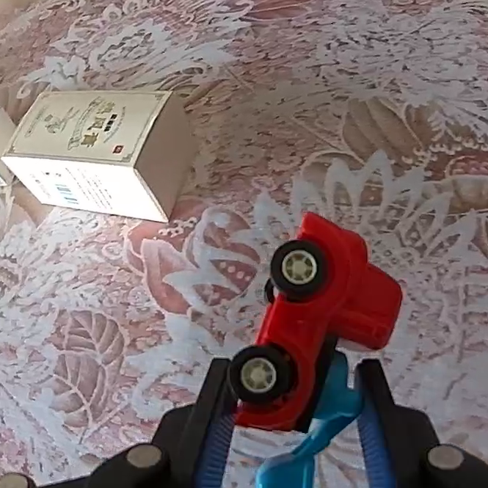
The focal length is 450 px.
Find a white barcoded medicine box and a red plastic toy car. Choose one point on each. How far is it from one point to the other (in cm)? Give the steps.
White barcoded medicine box: pixel (100, 151), depth ≈ 19.9 cm
Red plastic toy car: pixel (332, 296), depth ≈ 10.0 cm
Difference in the image plane ≈ 11.9 cm
Depth difference = 19.9 − 10.0 = 9.9 cm
Straight-line distance = √(difference in the image plane² + depth difference²) = √(11.9² + 9.9²) = 15.5 cm
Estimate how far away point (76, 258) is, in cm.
23.2
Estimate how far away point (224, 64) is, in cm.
28.9
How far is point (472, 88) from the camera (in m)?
0.272
